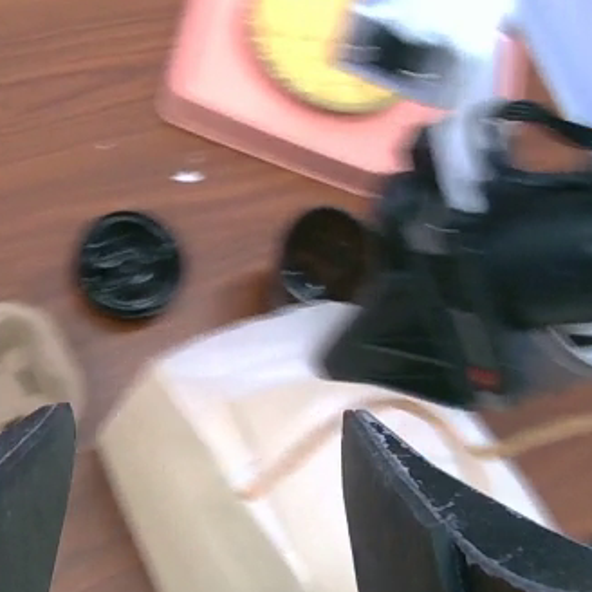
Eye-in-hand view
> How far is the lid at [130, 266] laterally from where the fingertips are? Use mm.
83 mm left
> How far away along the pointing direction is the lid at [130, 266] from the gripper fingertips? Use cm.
33.2 cm
